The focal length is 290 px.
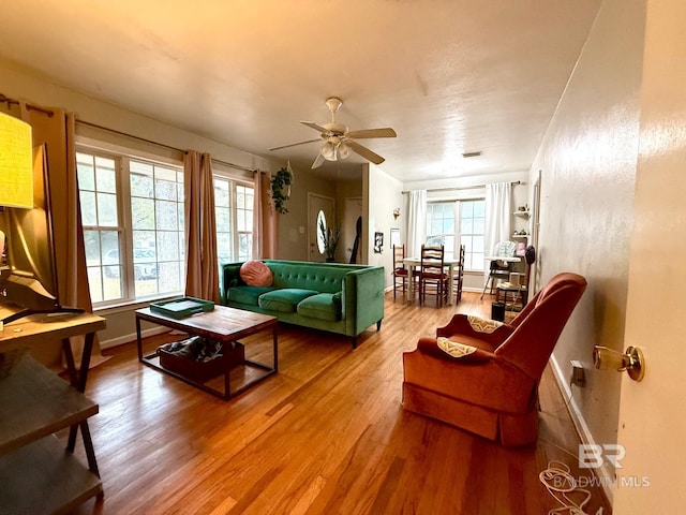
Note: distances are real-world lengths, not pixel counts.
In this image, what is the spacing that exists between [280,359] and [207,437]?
1051 mm

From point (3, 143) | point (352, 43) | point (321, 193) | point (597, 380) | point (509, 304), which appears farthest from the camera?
point (321, 193)

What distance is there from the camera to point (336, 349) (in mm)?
2971

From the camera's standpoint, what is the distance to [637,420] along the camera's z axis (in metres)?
0.54

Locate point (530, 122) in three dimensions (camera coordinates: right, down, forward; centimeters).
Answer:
(212, -153, 324)

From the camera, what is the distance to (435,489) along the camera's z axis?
52.2 inches

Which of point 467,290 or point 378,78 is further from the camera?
point 467,290

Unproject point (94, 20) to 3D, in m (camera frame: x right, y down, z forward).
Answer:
(-1.52, -1.45, 1.75)

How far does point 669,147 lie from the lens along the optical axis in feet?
1.58

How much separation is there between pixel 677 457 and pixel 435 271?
4850 mm

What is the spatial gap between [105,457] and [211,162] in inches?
132

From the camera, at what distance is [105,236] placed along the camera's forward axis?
2.99 metres

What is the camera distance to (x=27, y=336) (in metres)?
1.00

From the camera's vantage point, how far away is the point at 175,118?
3.20 m

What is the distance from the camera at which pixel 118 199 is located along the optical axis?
10.1 ft

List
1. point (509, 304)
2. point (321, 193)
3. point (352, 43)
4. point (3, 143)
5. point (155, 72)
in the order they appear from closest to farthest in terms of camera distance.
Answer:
point (3, 143) < point (352, 43) < point (155, 72) < point (509, 304) < point (321, 193)

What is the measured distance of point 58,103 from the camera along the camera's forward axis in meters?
2.52

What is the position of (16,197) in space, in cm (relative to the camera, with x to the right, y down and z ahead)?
(-127, -23, 111)

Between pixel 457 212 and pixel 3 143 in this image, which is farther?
pixel 457 212

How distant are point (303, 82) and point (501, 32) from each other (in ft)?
4.82

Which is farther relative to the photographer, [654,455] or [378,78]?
[378,78]

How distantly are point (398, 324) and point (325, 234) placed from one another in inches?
120

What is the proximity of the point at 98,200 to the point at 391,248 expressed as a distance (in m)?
4.89
